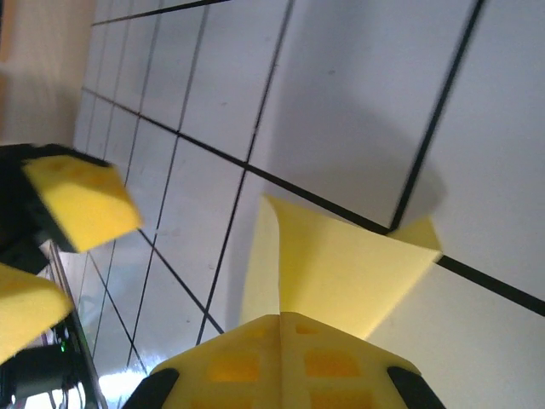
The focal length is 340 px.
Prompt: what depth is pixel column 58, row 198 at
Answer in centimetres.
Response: 17.2cm

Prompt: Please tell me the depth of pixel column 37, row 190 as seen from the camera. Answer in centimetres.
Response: 17.1cm

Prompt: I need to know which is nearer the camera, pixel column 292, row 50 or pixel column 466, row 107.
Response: pixel column 466, row 107

